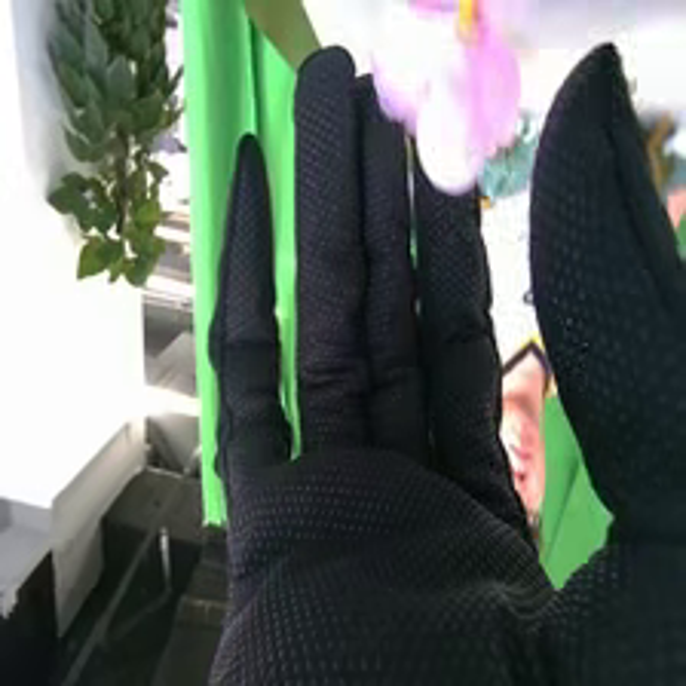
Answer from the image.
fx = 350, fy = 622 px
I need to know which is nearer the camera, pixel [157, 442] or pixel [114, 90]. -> For pixel [157, 442] versus pixel [114, 90], closer to the camera is pixel [114, 90].
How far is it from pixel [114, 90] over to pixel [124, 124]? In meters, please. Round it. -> Taking depth into account, pixel [114, 90] and pixel [124, 124] are 0.1 metres apart.
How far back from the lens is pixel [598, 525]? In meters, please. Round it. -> In camera coordinates, pixel [598, 525] has a depth of 1.3 metres.
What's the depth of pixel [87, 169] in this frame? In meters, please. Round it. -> The image puts pixel [87, 169] at a depth of 2.0 metres.
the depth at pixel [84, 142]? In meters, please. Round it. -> The camera's distance to pixel [84, 142] comes out to 1.9 metres.
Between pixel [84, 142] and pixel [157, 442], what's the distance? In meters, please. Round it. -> Between pixel [84, 142] and pixel [157, 442], the distance is 2.1 metres.
